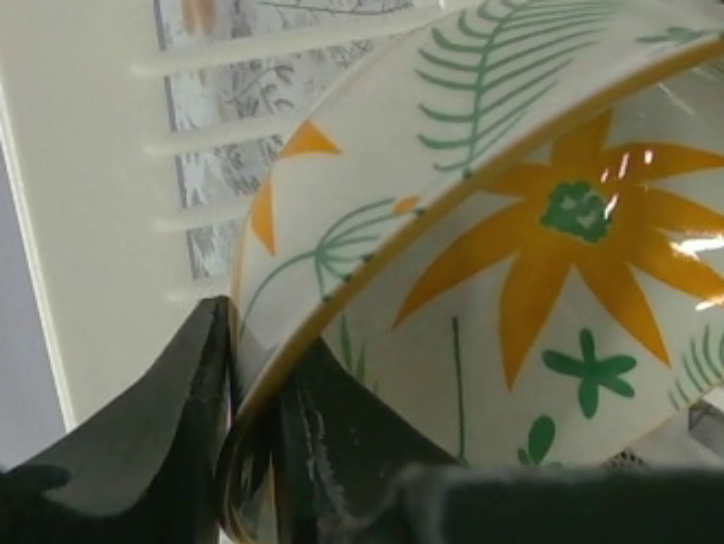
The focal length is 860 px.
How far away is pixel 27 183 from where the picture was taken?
206 millimetres

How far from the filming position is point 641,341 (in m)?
0.18

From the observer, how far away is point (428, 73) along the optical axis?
0.380ft

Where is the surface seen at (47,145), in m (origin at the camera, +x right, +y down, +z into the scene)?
(-0.078, -0.031, 0.205)

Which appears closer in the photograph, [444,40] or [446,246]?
[444,40]

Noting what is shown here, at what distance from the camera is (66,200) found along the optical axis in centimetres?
21.2

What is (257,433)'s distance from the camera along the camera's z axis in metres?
0.11

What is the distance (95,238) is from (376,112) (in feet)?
0.41

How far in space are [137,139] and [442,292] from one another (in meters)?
0.09

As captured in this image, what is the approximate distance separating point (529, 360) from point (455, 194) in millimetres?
88

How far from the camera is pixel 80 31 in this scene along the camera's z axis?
0.653 ft

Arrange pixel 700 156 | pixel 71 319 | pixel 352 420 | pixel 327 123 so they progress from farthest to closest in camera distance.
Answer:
pixel 71 319
pixel 700 156
pixel 327 123
pixel 352 420

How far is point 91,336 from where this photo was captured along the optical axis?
225mm

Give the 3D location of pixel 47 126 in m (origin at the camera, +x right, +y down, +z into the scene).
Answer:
(-0.078, -0.036, 0.203)

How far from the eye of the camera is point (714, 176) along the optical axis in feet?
0.54

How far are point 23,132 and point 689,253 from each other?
151mm

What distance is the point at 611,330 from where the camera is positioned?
0.18 m

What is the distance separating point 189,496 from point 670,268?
130 millimetres

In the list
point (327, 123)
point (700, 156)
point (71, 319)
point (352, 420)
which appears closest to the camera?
point (352, 420)

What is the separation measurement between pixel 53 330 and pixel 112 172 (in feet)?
0.15

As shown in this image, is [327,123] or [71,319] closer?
[327,123]

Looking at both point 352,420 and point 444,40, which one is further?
point 444,40

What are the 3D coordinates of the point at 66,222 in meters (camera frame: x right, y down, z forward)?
(-0.075, -0.013, 0.213)
